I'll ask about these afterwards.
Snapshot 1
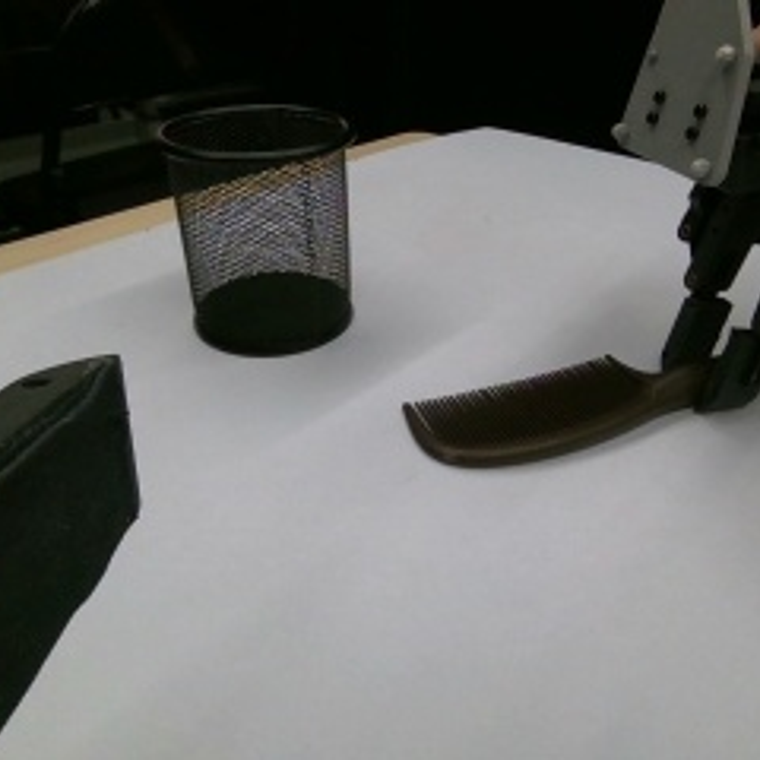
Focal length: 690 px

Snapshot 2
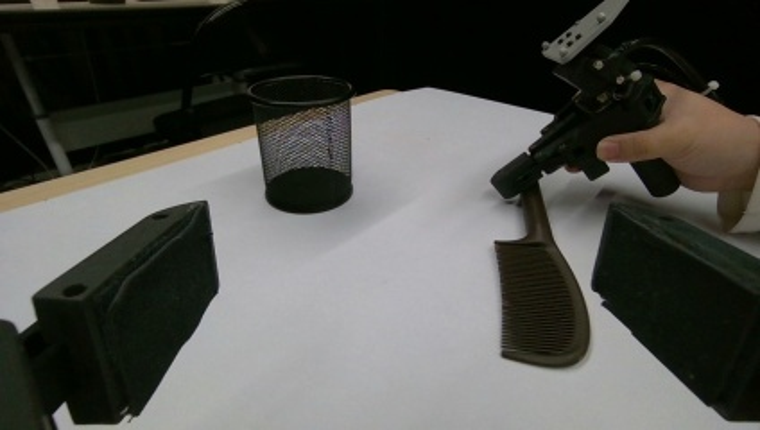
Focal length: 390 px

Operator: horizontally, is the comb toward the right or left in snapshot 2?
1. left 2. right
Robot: 2. right
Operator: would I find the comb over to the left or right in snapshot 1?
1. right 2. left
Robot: 1. right
